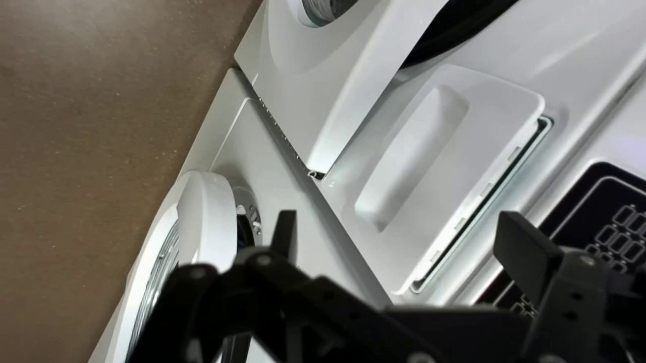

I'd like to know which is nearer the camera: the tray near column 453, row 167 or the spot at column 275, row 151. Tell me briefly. The tray near column 453, row 167 is in front.
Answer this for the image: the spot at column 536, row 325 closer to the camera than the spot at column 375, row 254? yes
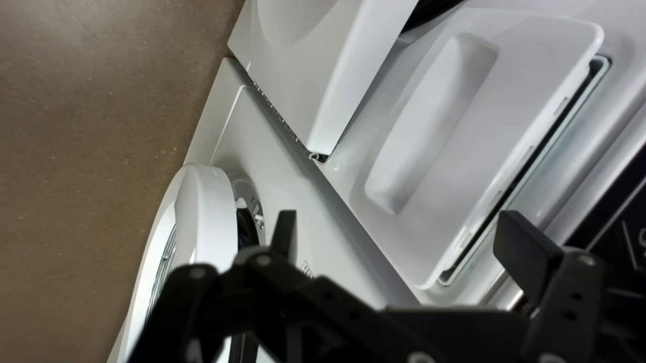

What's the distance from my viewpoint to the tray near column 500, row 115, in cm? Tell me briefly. Maybe 18.3 centimeters.
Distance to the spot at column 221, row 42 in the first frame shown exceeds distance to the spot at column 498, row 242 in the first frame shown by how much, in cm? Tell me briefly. 63.2 centimeters.
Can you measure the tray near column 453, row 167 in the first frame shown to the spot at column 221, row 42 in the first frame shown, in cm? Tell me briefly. About 70.2 centimeters apart.
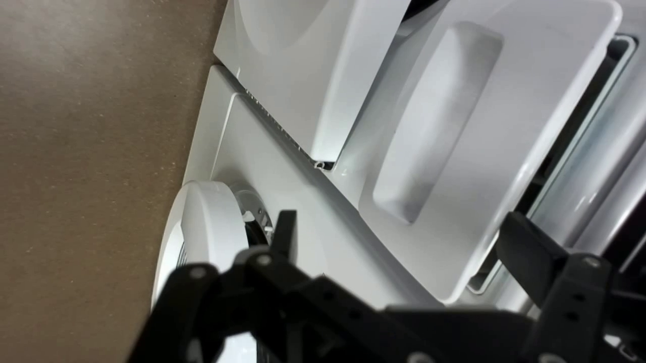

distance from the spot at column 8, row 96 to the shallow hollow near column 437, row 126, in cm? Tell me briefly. 77.4 centimeters
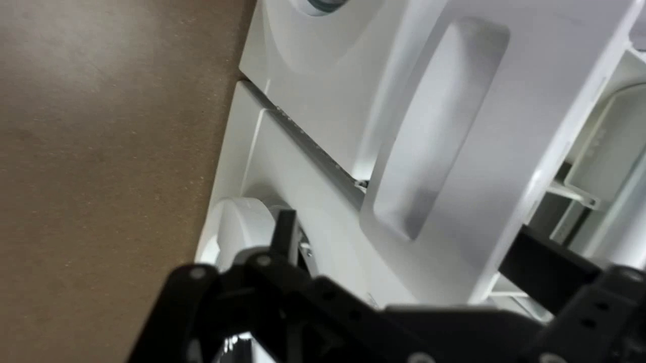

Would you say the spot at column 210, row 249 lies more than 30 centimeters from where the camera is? yes
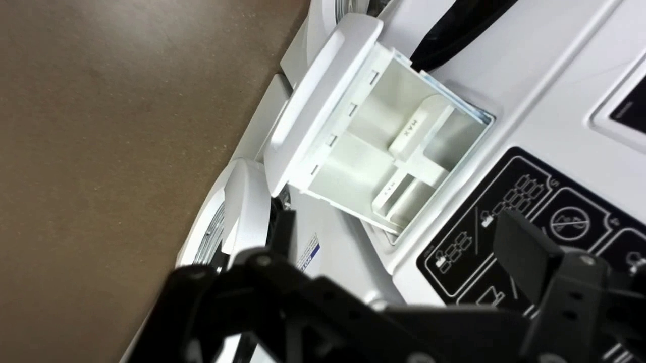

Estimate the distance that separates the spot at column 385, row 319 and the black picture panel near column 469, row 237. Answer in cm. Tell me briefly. roughly 19.9 centimeters
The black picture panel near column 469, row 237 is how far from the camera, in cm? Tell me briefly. It's roughly 26.0 centimeters from the lens.
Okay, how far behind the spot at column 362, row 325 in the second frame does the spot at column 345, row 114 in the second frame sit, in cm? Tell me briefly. Roughly 20.7 centimeters farther from the camera.
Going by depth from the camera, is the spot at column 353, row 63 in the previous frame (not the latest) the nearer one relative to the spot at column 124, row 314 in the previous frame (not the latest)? yes
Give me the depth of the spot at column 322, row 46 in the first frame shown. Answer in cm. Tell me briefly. It's 33.2 centimeters away.
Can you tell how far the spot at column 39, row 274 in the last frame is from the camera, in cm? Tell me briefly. The camera is 105.7 centimeters from the spot at column 39, row 274 in the last frame.
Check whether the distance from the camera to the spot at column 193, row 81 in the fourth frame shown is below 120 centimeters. yes
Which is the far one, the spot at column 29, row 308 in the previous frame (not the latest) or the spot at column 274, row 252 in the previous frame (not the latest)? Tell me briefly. I think the spot at column 29, row 308 in the previous frame (not the latest).
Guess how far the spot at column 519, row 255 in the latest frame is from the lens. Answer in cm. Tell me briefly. The depth is 14.2 centimeters.
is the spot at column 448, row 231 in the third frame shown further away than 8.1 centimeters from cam yes
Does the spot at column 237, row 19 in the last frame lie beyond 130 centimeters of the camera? no
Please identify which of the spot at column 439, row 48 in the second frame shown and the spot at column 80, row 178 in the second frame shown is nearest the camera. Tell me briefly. The spot at column 439, row 48 in the second frame shown, I think.
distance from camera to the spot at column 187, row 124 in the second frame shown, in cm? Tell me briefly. About 82.1 centimeters.
